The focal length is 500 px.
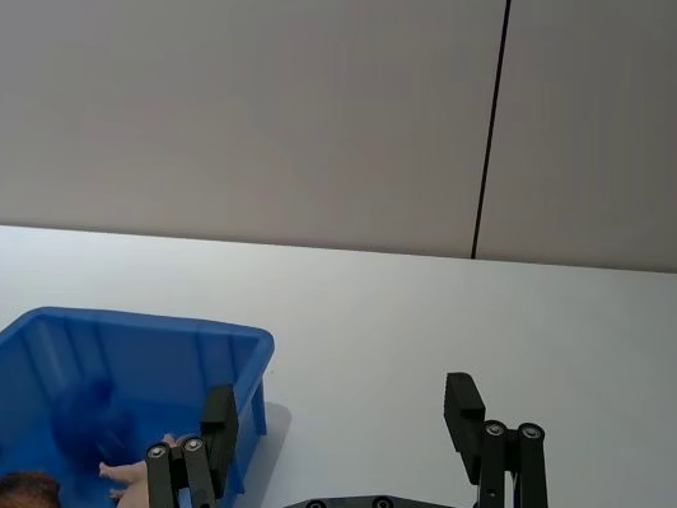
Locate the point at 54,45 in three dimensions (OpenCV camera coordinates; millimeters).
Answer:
(-298, -219, 518)

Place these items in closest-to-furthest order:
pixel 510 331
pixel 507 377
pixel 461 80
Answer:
pixel 507 377 → pixel 510 331 → pixel 461 80

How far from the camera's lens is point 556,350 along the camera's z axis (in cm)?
42.1

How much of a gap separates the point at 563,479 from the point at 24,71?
63.0 centimetres

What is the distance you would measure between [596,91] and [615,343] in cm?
22.8

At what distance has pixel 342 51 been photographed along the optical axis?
0.483m

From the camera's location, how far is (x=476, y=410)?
0.512 ft

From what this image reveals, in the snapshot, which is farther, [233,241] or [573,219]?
[233,241]

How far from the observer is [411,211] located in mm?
549

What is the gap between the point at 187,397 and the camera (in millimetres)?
346

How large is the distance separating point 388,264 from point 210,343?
0.263 meters

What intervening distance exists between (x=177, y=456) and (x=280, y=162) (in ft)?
1.416

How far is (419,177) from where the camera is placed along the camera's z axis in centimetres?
53.0

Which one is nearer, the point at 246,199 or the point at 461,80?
the point at 461,80

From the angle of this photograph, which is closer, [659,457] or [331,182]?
[659,457]

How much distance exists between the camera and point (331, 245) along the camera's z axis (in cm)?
58.2

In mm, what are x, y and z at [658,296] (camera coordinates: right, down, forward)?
(311, 41, 491)

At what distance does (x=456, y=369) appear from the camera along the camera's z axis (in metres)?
0.399

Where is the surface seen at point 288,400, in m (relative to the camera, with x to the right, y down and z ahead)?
(-0.037, 0.109, 0.368)

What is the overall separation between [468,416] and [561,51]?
411 millimetres

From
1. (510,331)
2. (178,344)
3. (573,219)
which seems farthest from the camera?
(573,219)

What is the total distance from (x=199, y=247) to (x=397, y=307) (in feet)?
0.805

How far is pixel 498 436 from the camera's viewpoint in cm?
14.5
